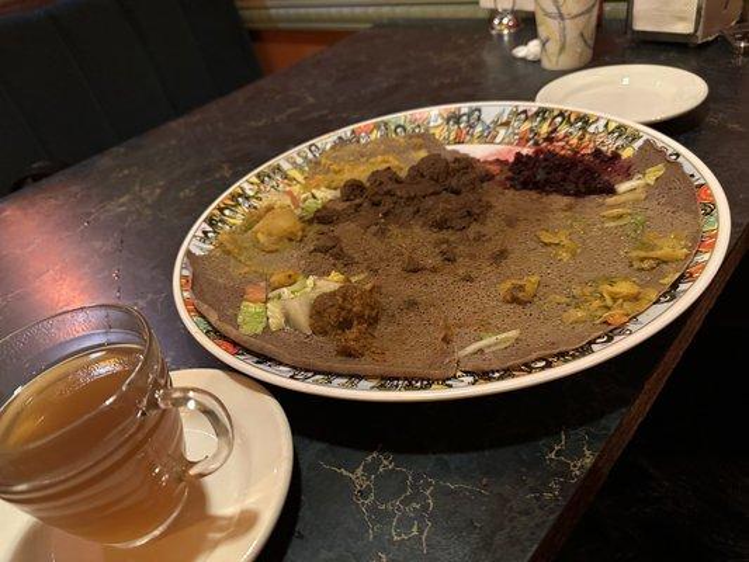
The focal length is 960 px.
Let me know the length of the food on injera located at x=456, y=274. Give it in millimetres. approximately 333 mm
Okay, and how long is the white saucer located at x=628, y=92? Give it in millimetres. approximately 148 mm
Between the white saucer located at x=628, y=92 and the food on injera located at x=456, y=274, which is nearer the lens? the food on injera
